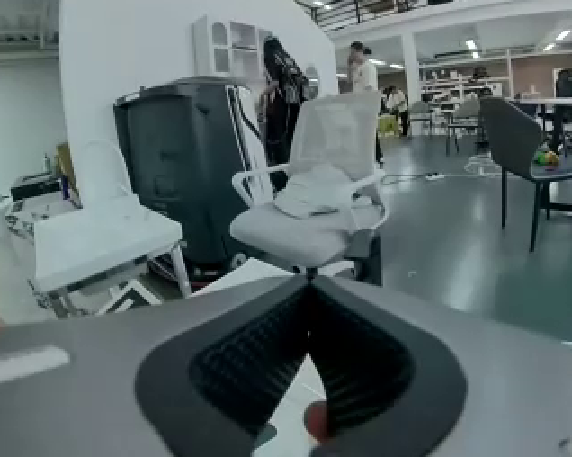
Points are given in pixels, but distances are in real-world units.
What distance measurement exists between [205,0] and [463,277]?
3131 mm

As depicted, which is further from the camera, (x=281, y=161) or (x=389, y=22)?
(x=389, y=22)

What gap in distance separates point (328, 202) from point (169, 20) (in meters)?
2.27

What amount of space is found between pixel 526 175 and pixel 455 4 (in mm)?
4599

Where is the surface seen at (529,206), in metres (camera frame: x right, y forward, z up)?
(1.689, 1.511, 0.045)

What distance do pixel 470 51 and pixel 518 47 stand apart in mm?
1130

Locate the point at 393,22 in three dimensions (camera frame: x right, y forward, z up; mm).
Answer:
(2073, 3973, 3875)

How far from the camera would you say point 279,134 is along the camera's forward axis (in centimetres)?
226.0

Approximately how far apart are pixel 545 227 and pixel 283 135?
2.06 m

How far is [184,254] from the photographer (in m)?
1.38

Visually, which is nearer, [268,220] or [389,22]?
[268,220]

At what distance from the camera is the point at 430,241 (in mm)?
1478

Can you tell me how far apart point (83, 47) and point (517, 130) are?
2223 millimetres

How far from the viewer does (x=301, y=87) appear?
7.057 ft

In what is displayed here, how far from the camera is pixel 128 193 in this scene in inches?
38.62

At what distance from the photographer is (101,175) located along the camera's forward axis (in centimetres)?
131.6

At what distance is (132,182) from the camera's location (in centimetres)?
137.2

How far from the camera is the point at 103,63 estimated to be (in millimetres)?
1167

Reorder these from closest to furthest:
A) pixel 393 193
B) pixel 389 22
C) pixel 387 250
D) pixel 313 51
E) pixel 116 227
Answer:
pixel 116 227
pixel 387 250
pixel 393 193
pixel 313 51
pixel 389 22

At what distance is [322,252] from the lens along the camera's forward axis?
82.2 centimetres

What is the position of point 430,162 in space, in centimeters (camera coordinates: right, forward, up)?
(177.2, 299.0, 73.0)

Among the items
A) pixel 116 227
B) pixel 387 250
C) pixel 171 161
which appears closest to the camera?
pixel 116 227

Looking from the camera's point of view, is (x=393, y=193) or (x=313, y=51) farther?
(x=313, y=51)
